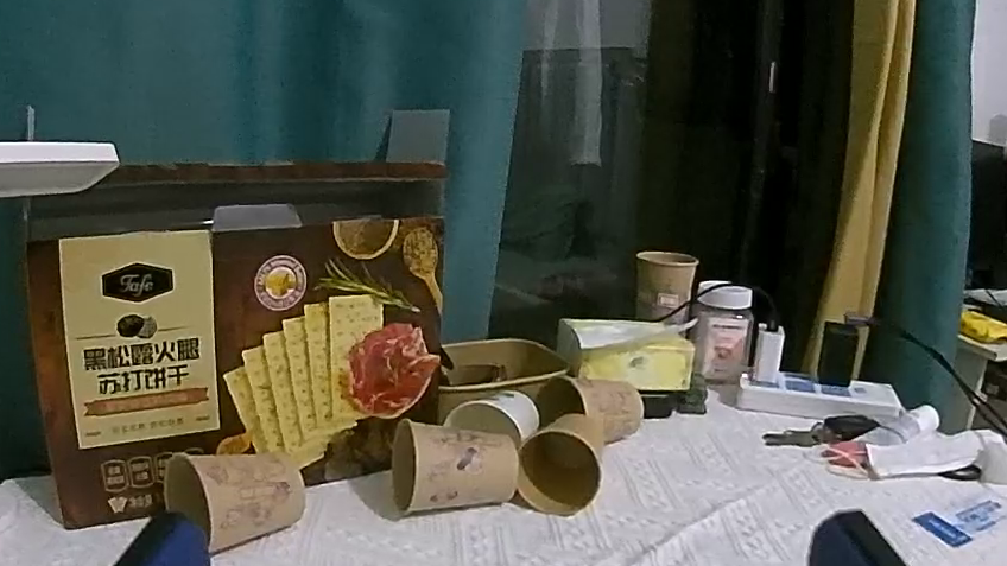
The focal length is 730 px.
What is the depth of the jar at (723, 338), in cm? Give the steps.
Actual size ≈ 11.8 cm
Edges: (723, 284), (723, 381)
Apparent size = 381 - 284 = 97 px
Distance from the camera = focal length × actual size / apparent size = 730 × 11.8 / 97 = 88.8 cm
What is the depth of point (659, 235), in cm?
151.0
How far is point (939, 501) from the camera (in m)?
0.58
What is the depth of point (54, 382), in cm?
44.0
